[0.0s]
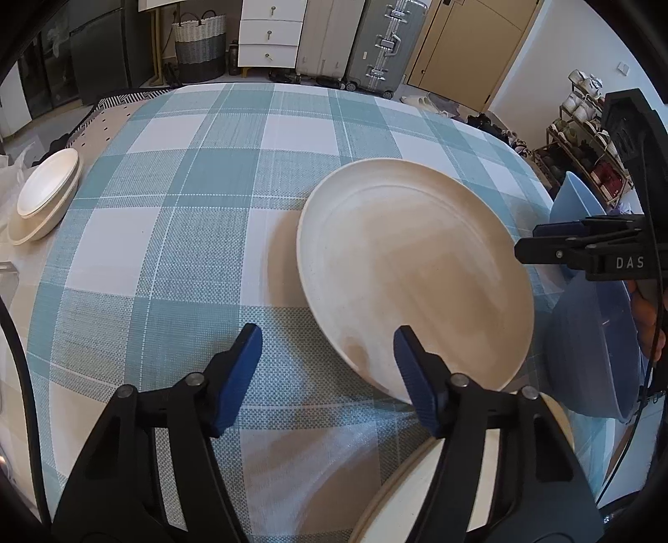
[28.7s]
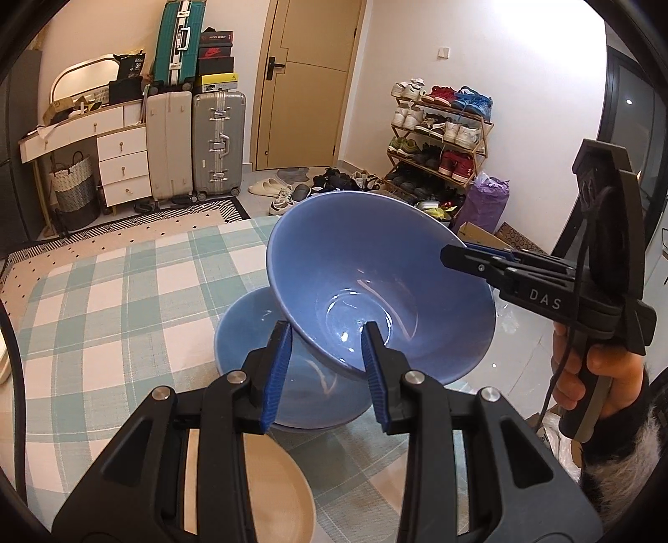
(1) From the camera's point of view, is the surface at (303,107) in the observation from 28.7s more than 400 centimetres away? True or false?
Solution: False
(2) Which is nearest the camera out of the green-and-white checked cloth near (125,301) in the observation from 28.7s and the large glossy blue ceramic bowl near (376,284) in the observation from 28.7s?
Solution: The large glossy blue ceramic bowl
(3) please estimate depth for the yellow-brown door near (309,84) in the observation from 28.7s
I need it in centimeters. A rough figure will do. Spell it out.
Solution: Two hundred twenty-one centimetres
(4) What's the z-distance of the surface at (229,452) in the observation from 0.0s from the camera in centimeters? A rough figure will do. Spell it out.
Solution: Twelve centimetres
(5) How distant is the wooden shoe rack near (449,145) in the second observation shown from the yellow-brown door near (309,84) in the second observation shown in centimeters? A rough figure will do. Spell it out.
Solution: One hundred fifty-seven centimetres
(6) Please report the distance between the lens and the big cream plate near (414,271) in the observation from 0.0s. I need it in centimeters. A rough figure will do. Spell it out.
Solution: Twenty-two centimetres
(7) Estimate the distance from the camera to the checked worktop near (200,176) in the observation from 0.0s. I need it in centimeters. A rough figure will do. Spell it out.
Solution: Twenty-three centimetres
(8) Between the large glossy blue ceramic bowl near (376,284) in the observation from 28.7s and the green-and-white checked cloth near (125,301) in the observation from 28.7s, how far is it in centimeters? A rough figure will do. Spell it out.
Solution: Fifty-one centimetres
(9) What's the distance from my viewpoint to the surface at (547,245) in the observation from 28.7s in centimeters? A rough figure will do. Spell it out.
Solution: One hundred forty centimetres
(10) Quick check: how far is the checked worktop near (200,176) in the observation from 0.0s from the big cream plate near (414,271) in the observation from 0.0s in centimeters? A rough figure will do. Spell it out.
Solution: Twenty-three centimetres
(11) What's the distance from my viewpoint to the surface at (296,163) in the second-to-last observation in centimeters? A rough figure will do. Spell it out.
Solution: Twenty-six centimetres
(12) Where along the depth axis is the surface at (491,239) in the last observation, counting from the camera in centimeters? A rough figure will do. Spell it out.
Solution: One hundred forty-two centimetres
